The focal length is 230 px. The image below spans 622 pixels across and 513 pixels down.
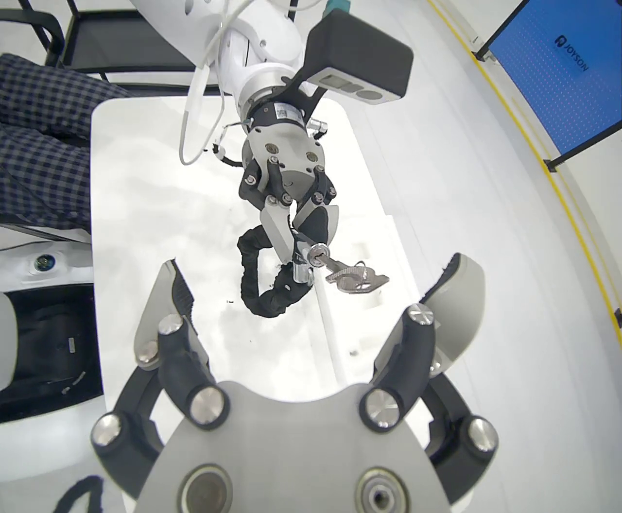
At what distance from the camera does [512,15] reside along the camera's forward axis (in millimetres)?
1899

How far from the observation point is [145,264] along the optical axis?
401mm

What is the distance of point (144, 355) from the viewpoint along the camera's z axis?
74 millimetres

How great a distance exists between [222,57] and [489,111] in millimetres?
2744

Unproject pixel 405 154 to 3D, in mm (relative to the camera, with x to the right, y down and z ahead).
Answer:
(674, -613, 1516)

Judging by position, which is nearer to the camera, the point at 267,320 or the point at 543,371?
the point at 267,320

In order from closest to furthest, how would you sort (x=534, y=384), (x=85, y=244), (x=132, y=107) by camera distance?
(x=132, y=107) → (x=85, y=244) → (x=534, y=384)

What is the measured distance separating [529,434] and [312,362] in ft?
5.336

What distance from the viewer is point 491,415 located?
109.7cm

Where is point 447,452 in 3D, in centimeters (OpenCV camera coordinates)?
(4.1, 5.8, 6.0)

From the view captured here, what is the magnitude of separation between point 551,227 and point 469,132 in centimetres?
100.6

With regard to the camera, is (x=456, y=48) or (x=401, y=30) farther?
(x=456, y=48)

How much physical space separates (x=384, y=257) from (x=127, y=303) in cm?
48.5

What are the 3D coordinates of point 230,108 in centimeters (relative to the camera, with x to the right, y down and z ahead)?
(-17.2, -32.7, 53.8)

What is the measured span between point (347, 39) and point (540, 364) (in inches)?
78.59

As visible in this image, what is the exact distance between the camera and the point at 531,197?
175.2 centimetres

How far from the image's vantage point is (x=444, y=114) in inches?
70.47

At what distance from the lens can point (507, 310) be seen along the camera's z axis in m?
1.327

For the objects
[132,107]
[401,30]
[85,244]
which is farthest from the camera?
[401,30]

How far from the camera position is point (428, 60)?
2.009 meters

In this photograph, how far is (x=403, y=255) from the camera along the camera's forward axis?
1.637 ft

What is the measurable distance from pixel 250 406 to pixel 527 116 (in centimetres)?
332.0

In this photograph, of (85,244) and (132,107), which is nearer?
(132,107)
